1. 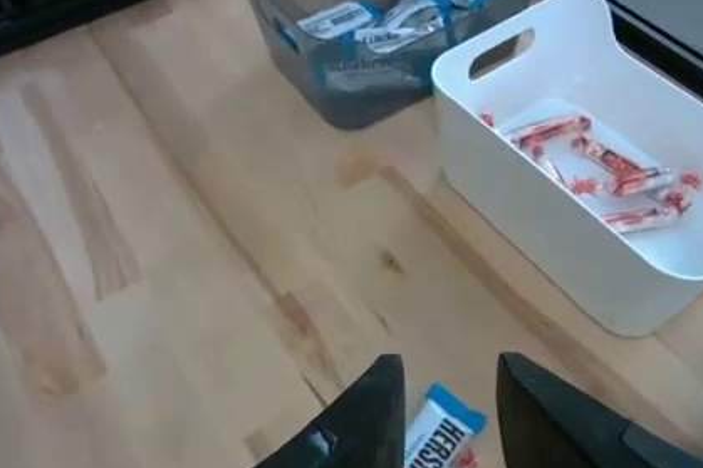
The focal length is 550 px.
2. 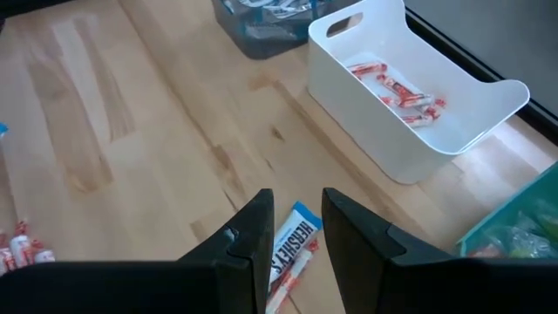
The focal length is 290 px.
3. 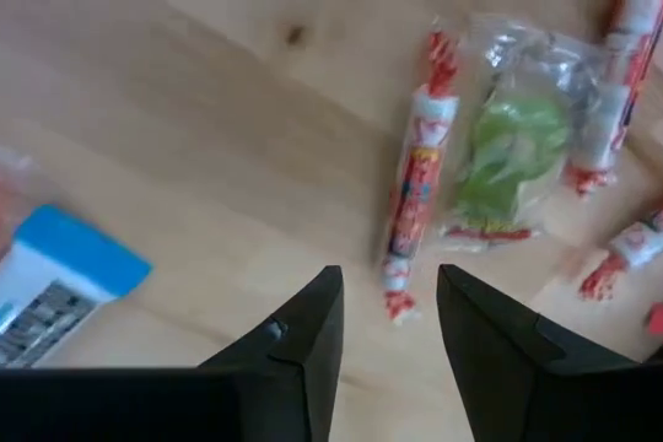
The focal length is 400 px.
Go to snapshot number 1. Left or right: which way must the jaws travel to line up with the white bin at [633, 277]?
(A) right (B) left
(A)
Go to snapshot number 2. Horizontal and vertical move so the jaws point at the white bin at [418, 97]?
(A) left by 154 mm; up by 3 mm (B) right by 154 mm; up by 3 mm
(B)
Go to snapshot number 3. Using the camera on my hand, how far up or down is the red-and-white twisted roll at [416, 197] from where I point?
Up by 20 mm.
